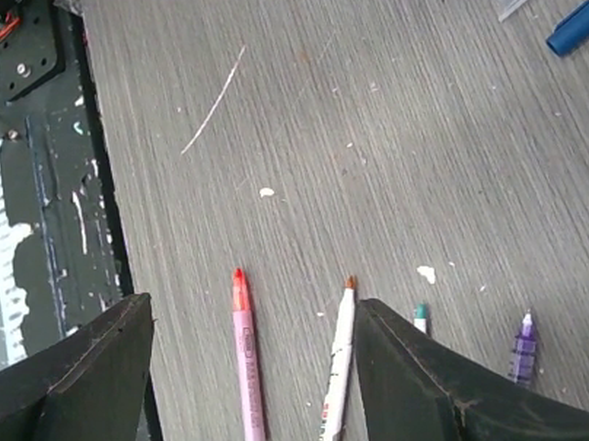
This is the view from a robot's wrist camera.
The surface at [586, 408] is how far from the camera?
Roughly 25.2 centimetres.

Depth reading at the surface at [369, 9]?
Roughly 32.7 centimetres.

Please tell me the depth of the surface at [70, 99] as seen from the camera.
Roughly 43.5 centimetres.

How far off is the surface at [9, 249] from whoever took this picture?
Roughly 44.4 centimetres.

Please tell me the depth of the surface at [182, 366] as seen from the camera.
Roughly 35.5 centimetres.

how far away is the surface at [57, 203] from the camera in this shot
Roughly 42.6 centimetres.

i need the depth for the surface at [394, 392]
Roughly 10.7 centimetres.

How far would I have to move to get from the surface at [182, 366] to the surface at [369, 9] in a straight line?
Roughly 24.0 centimetres.

